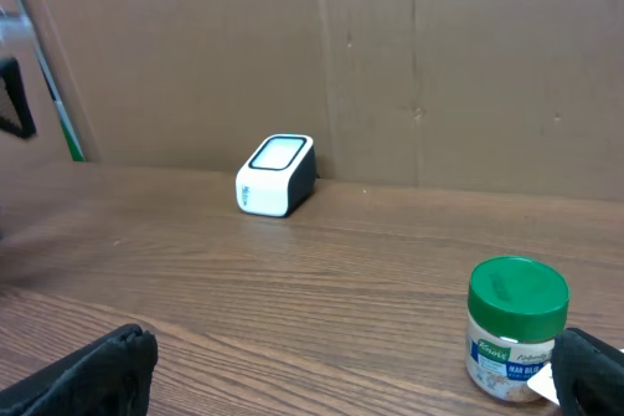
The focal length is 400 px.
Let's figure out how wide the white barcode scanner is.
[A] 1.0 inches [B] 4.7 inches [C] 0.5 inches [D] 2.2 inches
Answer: [B] 4.7 inches
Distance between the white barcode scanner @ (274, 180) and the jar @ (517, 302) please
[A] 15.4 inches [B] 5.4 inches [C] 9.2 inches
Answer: [A] 15.4 inches
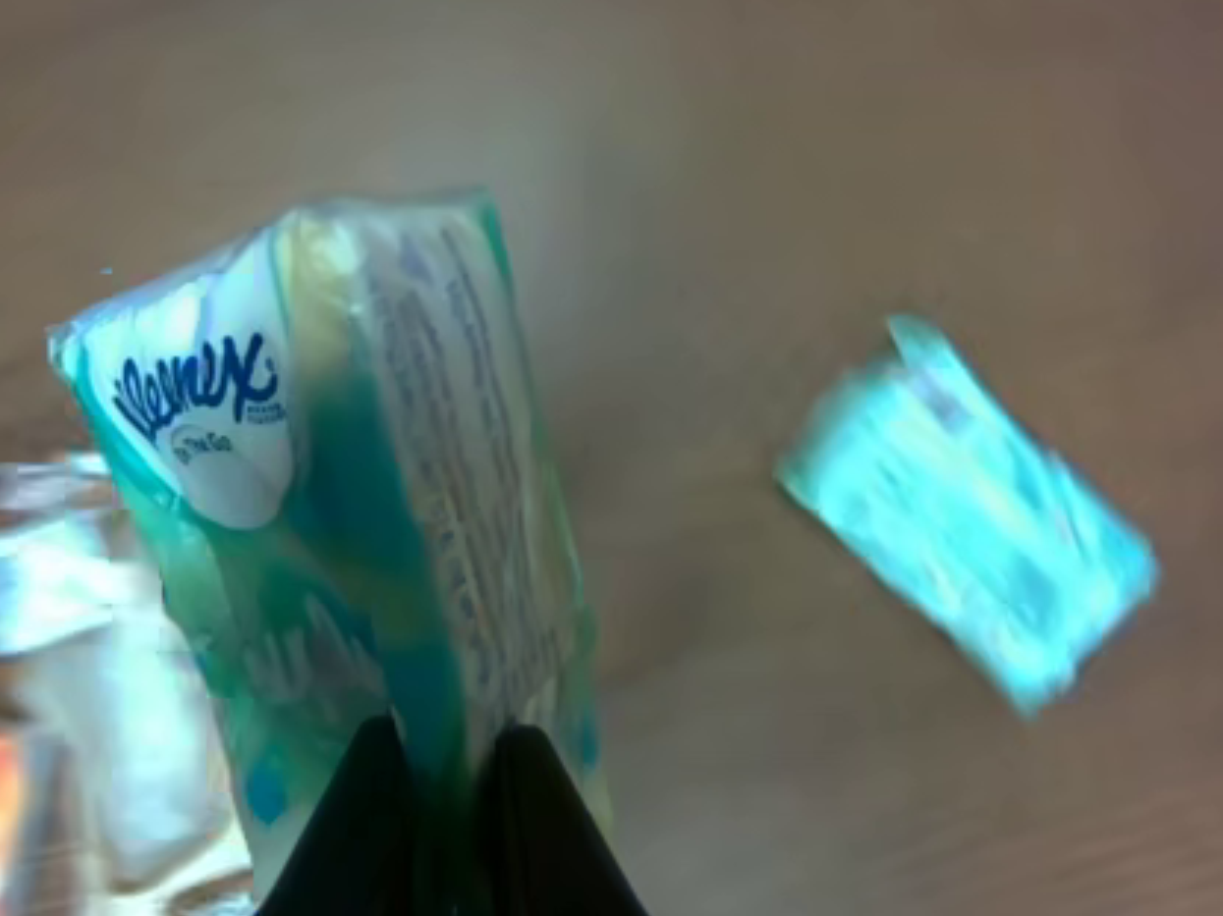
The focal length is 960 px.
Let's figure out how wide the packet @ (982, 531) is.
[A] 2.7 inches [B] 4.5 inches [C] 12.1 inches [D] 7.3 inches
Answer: [A] 2.7 inches
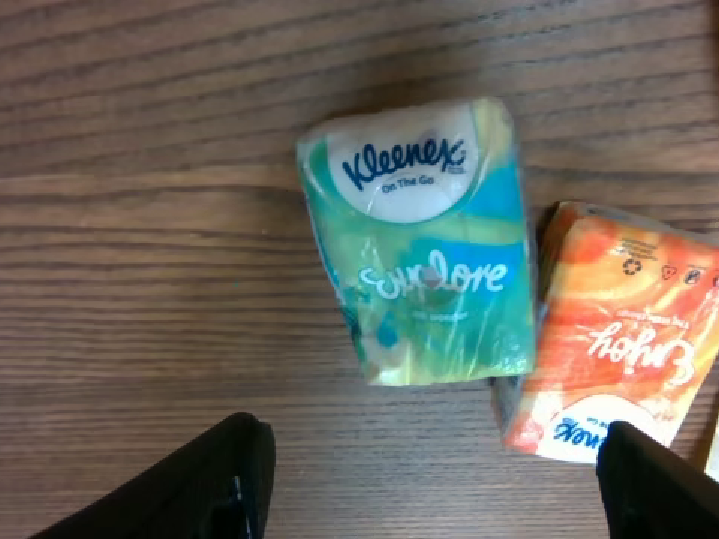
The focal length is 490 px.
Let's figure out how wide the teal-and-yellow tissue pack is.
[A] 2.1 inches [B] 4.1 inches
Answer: [A] 2.1 inches
